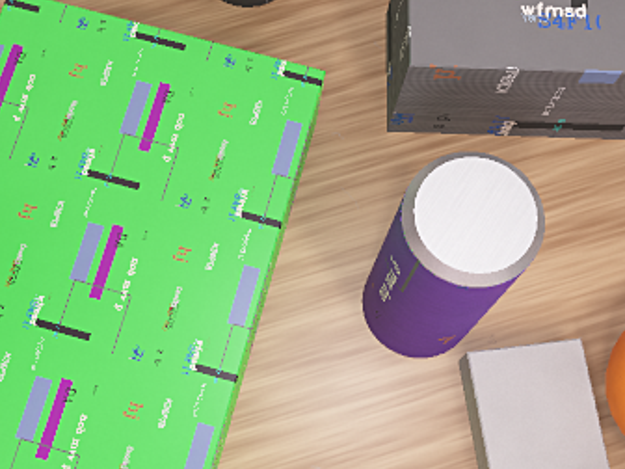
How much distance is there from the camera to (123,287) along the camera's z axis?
470mm

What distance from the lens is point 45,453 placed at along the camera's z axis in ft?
1.461

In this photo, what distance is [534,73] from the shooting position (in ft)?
1.653

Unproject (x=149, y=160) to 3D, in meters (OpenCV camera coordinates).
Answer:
(-0.072, -0.032, 0.488)

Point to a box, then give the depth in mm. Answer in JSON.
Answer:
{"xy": [534, 38], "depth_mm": 505}

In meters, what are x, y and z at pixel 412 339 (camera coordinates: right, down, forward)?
(0.044, 0.047, 0.496)

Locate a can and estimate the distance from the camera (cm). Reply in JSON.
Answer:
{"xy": [451, 252], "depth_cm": 40.7}

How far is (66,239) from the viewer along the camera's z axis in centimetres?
47.4

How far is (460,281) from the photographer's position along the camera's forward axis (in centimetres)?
40.7

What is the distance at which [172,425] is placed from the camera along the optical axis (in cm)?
45.3

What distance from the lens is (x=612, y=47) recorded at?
50.7 cm

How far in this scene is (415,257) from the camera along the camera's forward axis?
0.411 meters
